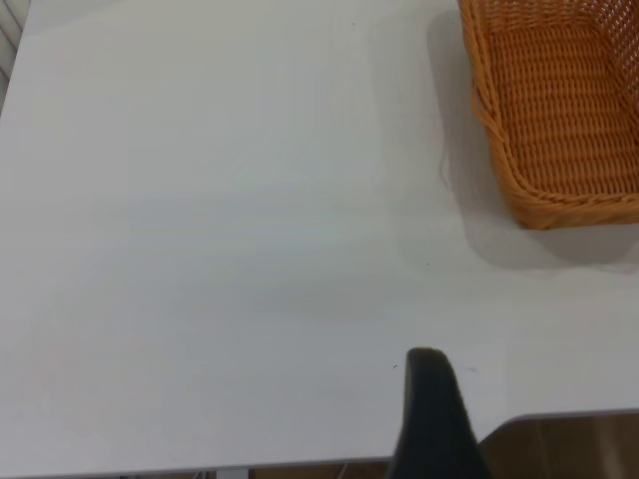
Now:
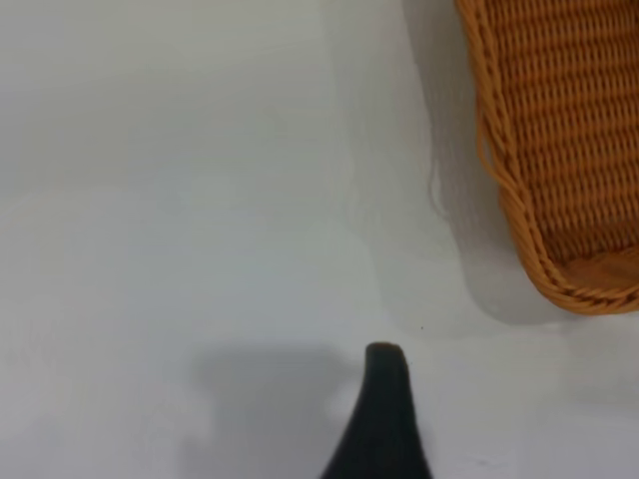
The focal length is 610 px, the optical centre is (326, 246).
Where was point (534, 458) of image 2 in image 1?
[517, 368]
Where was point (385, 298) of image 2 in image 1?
[400, 240]
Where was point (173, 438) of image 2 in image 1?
[221, 324]
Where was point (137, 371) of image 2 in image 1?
[199, 274]
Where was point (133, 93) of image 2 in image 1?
[224, 93]
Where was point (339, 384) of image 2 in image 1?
[358, 298]
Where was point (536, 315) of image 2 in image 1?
[522, 262]
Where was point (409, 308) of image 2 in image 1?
[419, 249]
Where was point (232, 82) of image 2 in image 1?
[296, 90]
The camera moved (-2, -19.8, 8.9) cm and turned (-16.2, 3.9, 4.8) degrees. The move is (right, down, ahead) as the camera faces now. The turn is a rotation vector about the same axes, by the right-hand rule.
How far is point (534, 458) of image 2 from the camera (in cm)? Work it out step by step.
In image 1: (517, 368)
Lens distortion: small
Without the rotation = (517, 368) rotated by (16.2, -3.9, -4.8) degrees = (472, 179)
Shift in y = 179 − 458 = -279 px
Pixels from centre = 179 − 246 = -67 px
Depth = (focal length × move down − pixels from centre × move ahead) / shift = (610 × (-19.8) − (-67) × 8.9) / (-279) = (-12078 − (-596.3)) / (-279) = -11481.7 / (-279) = 41.2 cm
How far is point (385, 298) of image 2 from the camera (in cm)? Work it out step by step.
In image 1: (400, 240)
Lens distortion: small
Without the rotation = (400, 240) rotated by (16.2, -3.9, -4.8) degrees = (352, 58)
Shift in y = 58 − 298 = -240 px
Pixels from centre = 58 − 246 = -188 px
Depth = (focal length × move down − pixels from centre × move ahead) / shift = (610 × (-19.8) − (-188) × 8.9) / (-240) = (-12078 − (-1673.2)) / (-240) = -10404.8 / (-240) = 43.4 cm
